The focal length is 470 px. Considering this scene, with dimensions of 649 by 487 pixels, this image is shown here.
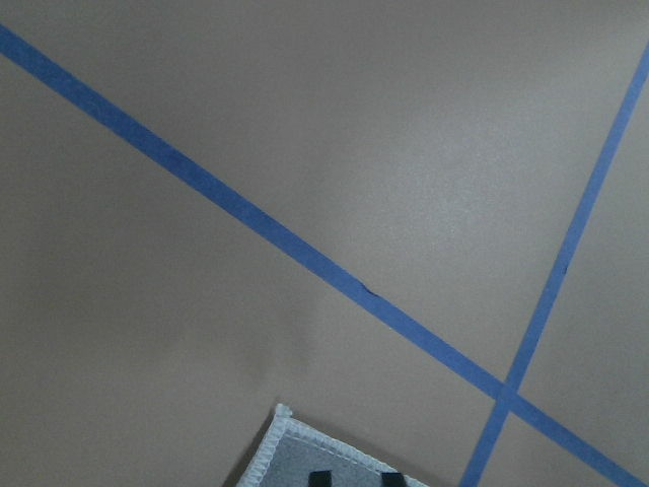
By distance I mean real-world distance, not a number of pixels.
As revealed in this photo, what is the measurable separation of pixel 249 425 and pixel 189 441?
2.6 centimetres

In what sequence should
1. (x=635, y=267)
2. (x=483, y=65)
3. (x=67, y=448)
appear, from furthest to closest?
(x=635, y=267) → (x=483, y=65) → (x=67, y=448)

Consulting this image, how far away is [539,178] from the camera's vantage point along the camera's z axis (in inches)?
10.87

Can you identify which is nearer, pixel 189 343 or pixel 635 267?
pixel 189 343

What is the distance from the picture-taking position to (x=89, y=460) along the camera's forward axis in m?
0.185

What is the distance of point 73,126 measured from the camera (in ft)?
0.644

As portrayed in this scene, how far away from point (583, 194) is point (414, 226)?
120 mm

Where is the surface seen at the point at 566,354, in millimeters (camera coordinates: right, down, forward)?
(138, 62, 267)

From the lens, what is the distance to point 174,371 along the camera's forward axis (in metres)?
0.199

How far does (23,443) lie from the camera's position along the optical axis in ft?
0.585

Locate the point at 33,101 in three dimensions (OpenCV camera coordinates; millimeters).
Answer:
(-119, -59, 192)

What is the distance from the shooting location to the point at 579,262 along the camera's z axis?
27.8 cm

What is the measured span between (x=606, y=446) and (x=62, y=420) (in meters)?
0.283

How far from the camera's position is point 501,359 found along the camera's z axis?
0.829 feet

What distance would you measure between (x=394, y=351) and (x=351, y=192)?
0.269 feet

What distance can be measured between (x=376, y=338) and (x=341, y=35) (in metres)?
0.156

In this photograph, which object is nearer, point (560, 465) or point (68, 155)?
point (68, 155)

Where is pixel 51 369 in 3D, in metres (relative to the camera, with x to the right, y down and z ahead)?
(-0.107, 0.049, 0.184)

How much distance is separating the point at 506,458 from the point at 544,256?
4.42 inches

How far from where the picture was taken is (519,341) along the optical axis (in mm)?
258

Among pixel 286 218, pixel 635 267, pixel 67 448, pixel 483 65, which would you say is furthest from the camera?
pixel 635 267

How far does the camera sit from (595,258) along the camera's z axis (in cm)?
28.3
